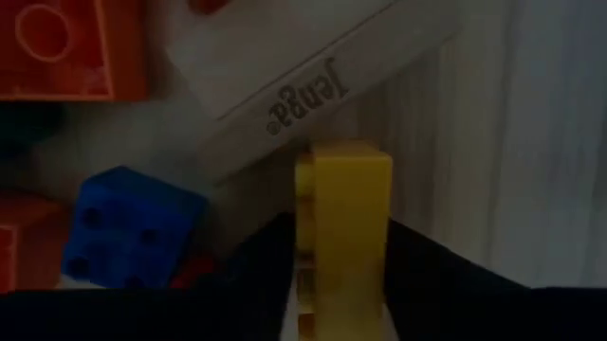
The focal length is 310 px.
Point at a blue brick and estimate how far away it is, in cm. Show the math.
Position in the image: (137, 216)
Opposite edges: (74, 213), (181, 253)
Apparent span = sqrt((181 - 74)^2 + (253 - 213)^2) = 114 px
True span ≈ 3.2 cm
Distance = focal length * true span / apparent span = 310 * 3.2 / 114 = 8.7 cm
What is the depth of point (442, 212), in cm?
11.6
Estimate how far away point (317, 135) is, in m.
0.108
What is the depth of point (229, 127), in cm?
8.5
